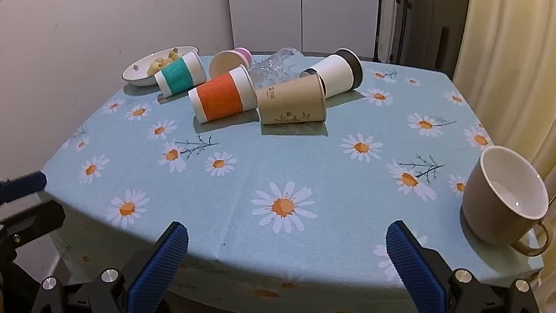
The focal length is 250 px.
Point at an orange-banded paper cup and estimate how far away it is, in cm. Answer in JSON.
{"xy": [228, 93], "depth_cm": 34.0}
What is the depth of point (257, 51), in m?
1.700
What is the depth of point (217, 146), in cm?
32.8
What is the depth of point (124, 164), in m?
0.308
